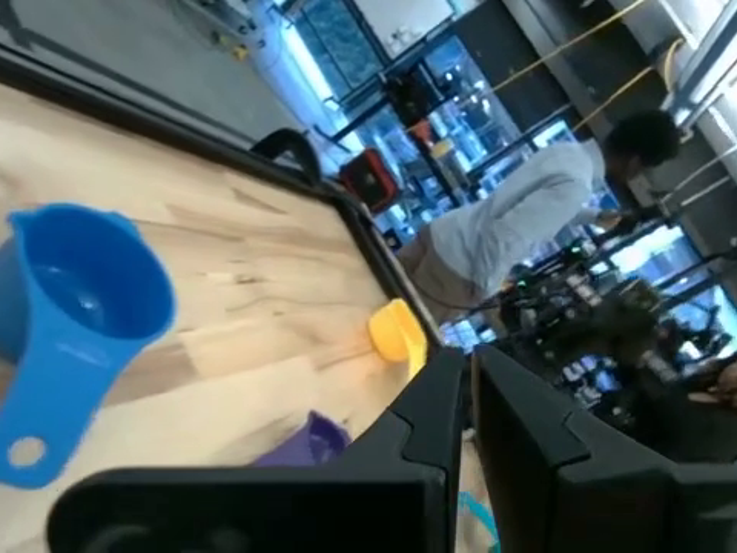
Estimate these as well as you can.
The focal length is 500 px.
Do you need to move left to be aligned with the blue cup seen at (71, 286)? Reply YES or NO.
YES.

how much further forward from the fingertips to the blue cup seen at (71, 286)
6.2 in.

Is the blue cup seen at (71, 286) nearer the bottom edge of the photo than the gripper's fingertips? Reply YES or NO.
NO.

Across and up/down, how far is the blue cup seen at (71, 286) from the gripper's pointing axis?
8.0 in left, 1.6 in down.

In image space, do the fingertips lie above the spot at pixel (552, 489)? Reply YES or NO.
YES.

